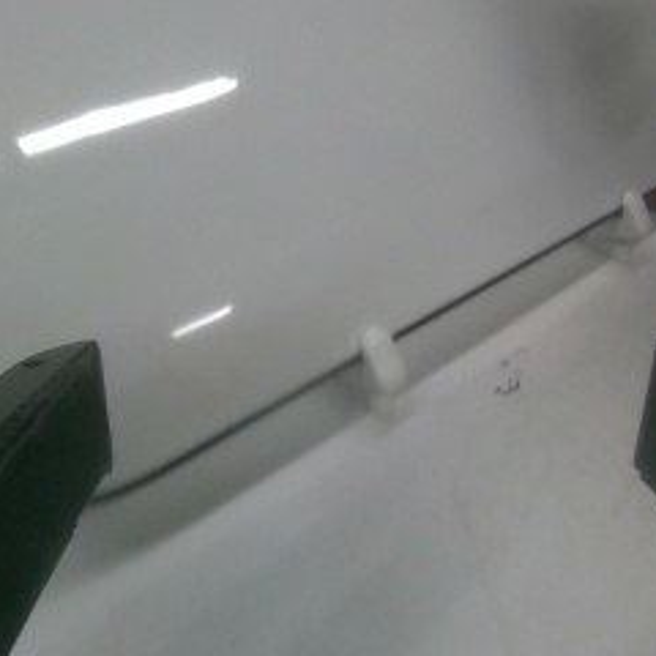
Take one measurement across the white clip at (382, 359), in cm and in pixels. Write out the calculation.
True size ≈ 2.4 cm
Edges: (374, 330), (393, 395)
Apparent size = √((393 − 374)² + (395 − 330)²) = 68 px
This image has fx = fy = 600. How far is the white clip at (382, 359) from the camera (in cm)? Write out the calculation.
Depth = focal length × true size / apparent size = 600 × 2.4 / 68 = 21.2 cm
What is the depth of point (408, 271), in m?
0.220
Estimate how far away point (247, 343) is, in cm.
18.8
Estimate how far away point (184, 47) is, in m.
0.181
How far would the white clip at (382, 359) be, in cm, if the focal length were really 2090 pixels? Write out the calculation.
Depth = focal length × true size / apparent size = 2090 × 2.4 / 68 = 73.8 cm
